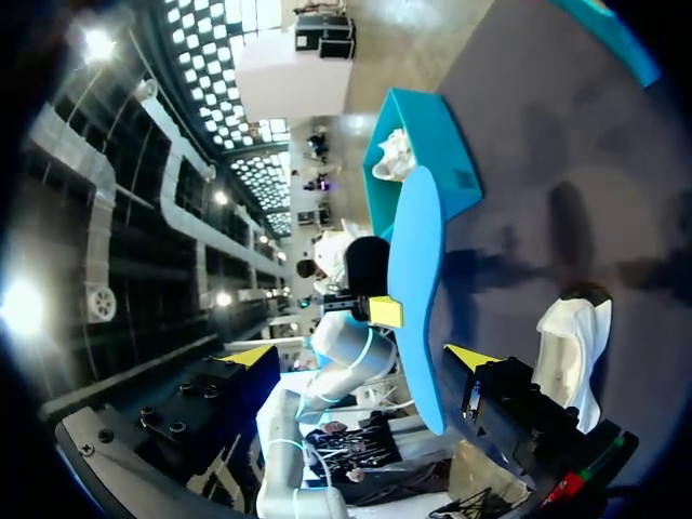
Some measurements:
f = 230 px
- the depth at the point at x=534, y=273?
- Somewhere near 30 cm.
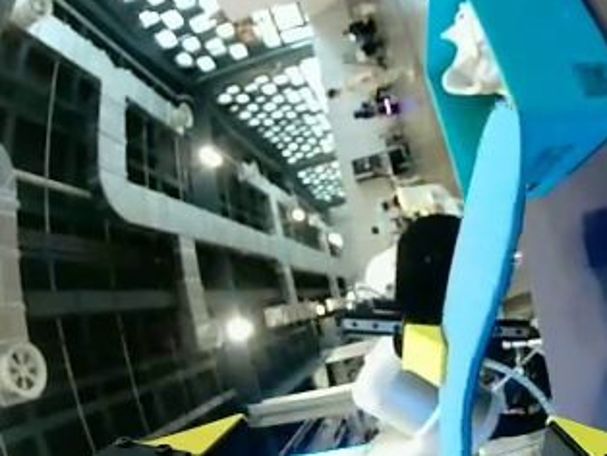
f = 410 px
- the depth at the point at x=246, y=329?
- Somewhere near 744 cm.
